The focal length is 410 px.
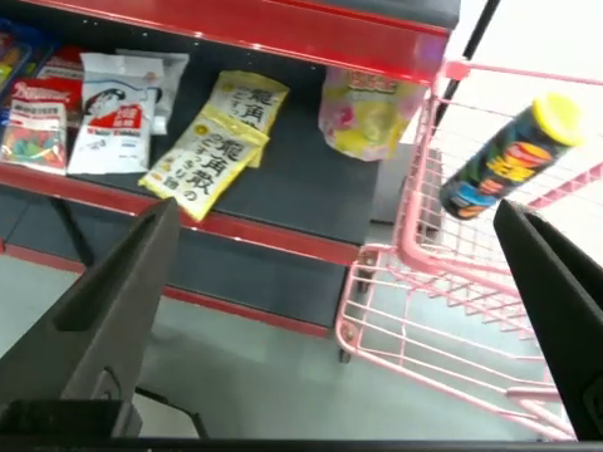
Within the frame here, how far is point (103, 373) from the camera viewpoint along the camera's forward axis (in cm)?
7.6

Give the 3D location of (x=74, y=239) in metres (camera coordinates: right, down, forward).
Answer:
(-0.591, 0.035, 1.069)

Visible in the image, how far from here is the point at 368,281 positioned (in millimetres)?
1043

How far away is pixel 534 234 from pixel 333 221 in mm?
573

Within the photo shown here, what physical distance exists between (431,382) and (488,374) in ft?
0.830

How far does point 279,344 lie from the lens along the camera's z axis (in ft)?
3.562

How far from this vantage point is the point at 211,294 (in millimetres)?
1023

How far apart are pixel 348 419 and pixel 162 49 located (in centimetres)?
94.7

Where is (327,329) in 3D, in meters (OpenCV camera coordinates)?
(0.062, 0.256, 1.010)

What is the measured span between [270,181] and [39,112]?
0.411 meters

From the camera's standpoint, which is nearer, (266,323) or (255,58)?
(255,58)

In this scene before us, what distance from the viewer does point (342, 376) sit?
3.505ft

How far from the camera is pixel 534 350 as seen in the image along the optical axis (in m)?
1.124

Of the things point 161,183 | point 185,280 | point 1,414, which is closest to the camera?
point 1,414

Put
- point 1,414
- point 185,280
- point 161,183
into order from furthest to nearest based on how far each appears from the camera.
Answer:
point 185,280 → point 161,183 → point 1,414

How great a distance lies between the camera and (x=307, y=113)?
0.757 meters

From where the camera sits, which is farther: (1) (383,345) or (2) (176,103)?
(1) (383,345)

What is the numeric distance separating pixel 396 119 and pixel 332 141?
11.8cm

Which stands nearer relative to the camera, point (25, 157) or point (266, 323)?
point (25, 157)

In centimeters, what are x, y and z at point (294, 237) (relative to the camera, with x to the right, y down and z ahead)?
(-1.2, 2.0, 67.2)

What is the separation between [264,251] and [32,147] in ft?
1.806

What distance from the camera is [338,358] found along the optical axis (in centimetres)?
108.1

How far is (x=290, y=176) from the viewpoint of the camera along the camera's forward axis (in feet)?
2.314
